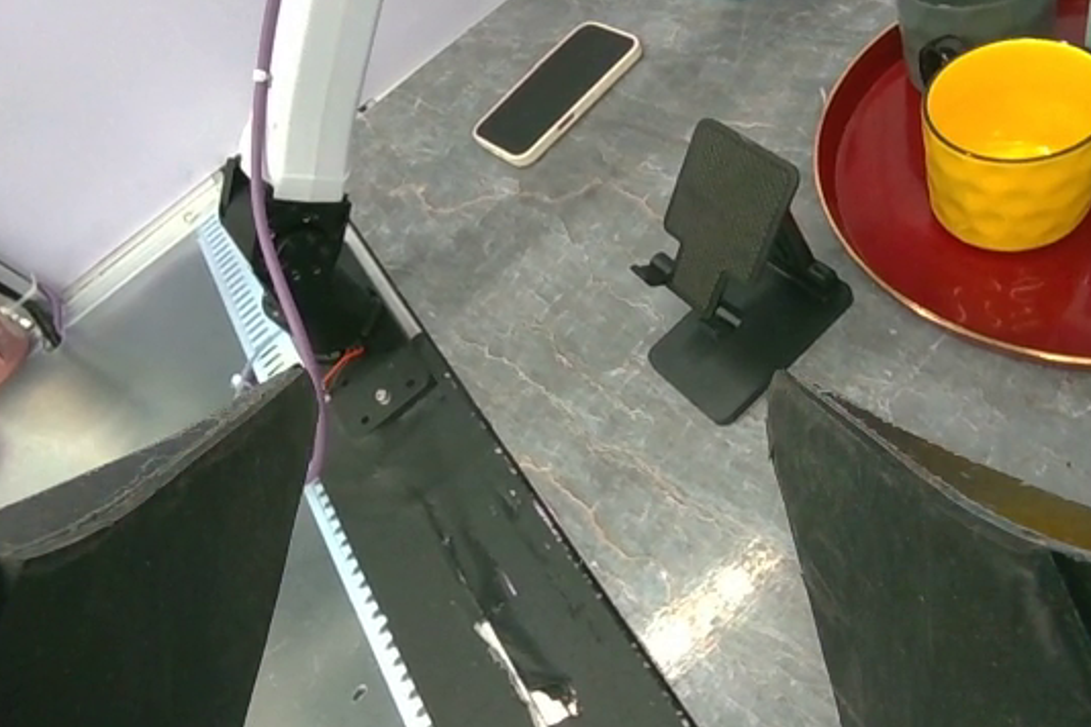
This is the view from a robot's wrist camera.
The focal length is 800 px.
Estimate the real-world distance between the yellow cup at 1018,113 and the phone at 568,80.
Close to 34.1cm.

Which of the phone at 568,80 and the stand at 728,213 is the camera farther from?
The more distant is the phone.

Next: overall length of the phone at 568,80.
About 15.2cm.

